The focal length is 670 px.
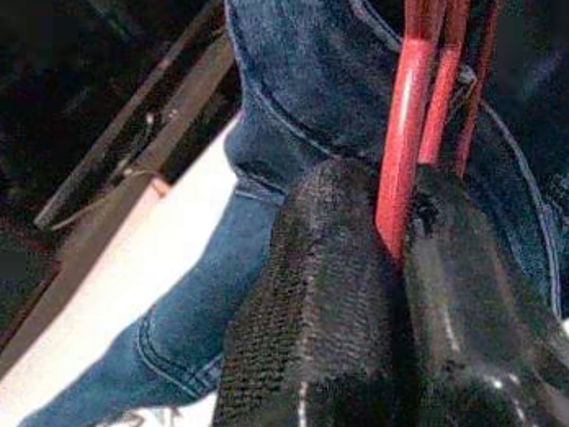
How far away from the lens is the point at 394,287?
72mm

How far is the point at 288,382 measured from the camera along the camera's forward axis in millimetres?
59

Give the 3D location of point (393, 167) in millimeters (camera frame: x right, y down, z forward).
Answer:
(12, -5, 75)

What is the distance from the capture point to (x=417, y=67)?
0.251ft

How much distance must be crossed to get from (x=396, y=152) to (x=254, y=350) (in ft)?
0.090

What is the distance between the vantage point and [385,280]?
0.070 m

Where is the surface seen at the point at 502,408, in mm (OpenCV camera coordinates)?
(18, 16, 57)

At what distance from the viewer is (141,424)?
1.182 ft

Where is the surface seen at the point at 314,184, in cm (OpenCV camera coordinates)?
(0.4, -0.4, 8.1)

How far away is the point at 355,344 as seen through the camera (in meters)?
0.062

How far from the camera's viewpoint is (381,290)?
0.224 ft

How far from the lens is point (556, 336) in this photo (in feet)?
0.210

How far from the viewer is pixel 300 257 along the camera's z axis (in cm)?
7.0
